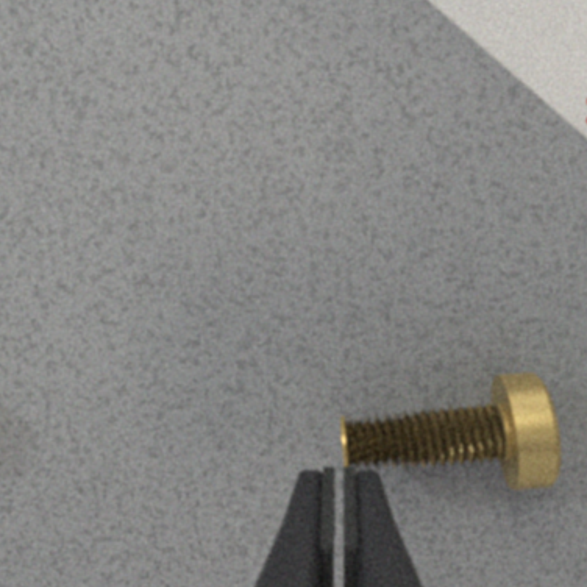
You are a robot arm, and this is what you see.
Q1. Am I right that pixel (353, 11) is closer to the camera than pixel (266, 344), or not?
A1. yes

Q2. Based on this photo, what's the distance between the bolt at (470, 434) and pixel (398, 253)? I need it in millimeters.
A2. about 39 millimeters

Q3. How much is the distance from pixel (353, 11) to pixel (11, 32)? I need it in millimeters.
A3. about 66 millimeters

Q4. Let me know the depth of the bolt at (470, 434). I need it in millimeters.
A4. about 138 millimeters

